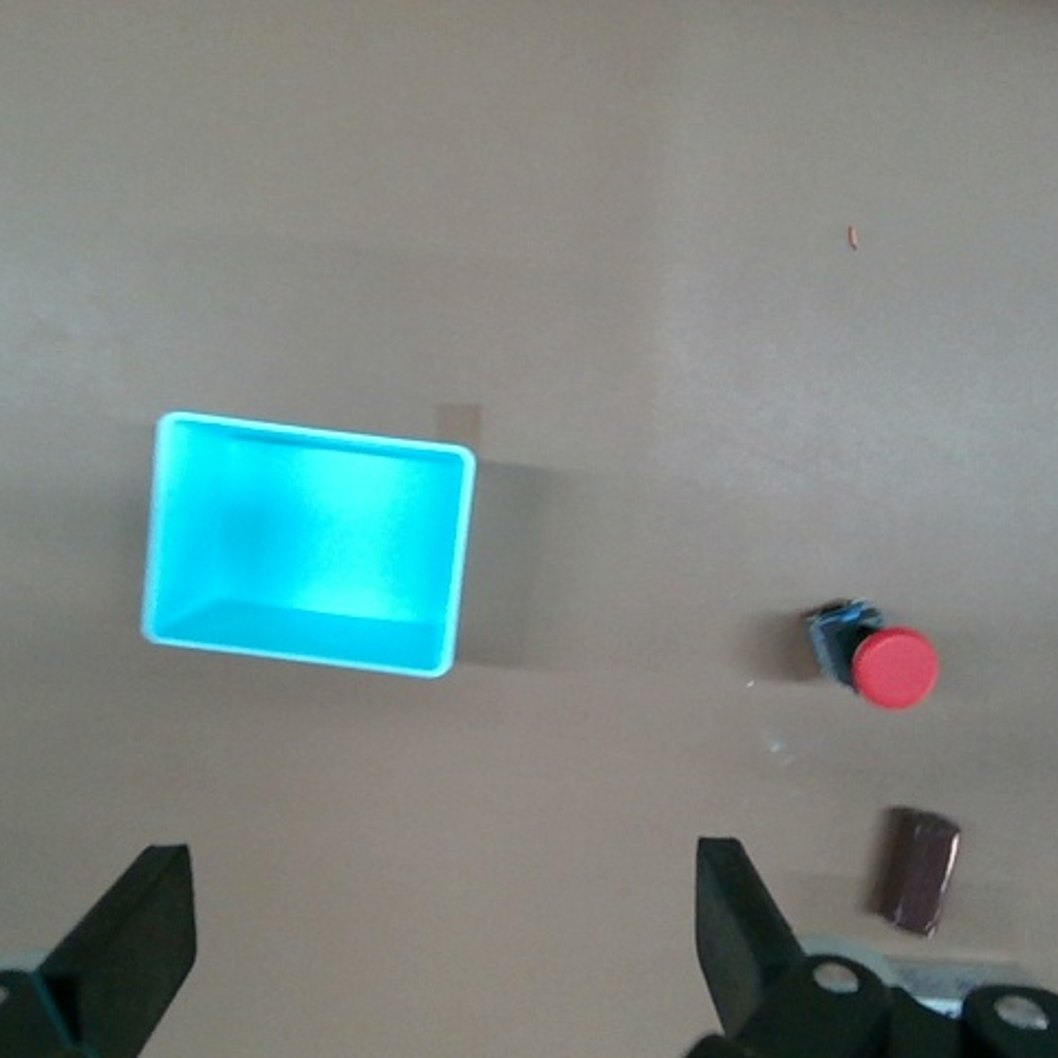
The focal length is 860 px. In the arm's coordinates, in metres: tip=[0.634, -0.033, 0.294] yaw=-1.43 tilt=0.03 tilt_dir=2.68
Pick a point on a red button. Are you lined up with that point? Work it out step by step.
Red button: pixel (895, 662)
Spot straight below the gripper: (493, 592)
Gap right in the image ≈ 0.186 m
Gap up in the image ≈ -0.022 m
Image right, in the arm's axes = (cos(yaw), sin(yaw)) = (cos(-1.43), sin(-1.43)) = (0.140, -0.990)
Image up, in the arm's axes = (-sin(yaw), cos(yaw)) = (0.990, 0.140)
Move = gap right · image right + gap up · image up = 0.186 · (0.140, -0.990) + (-0.022) · (0.990, 0.140) = (0.004, -0.187) m
Target = tip + move = (0.634, -0.033) + (0.004, -0.187) = (0.638, -0.220) m
Distance to move = √(0.004² + (-0.187)²) = 0.187 m
Lined up (within 0.02 m)? 0.187 ≥ 0.02, so no
